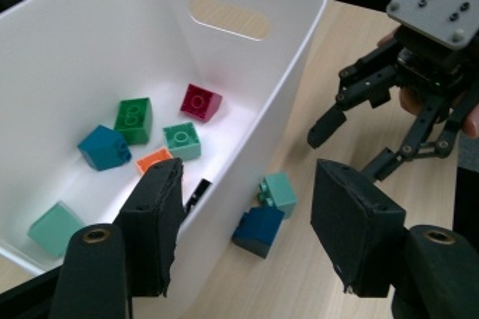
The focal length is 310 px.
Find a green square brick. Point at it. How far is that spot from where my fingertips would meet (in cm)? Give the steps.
Where the fingertips would meet: pixel (249, 189), depth ≈ 11.4 cm
Green square brick: pixel (135, 113), depth ≈ 31.3 cm
Forward = object depth - fingertip depth = 31.3 - 11.4 = 19.9 cm
Right of the fingertips ≈ -10.0 cm
Down from the fingertips ≈ -6.5 cm
Total distance = √(forward² + right² + down²) = √(19.9² + (-10.0)² + (-6.5)²) = 23.2 cm
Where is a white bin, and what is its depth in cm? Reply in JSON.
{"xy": [30, 80], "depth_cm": 22.6}
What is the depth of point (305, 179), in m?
0.303
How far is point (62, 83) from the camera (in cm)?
25.2
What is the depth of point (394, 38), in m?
0.241
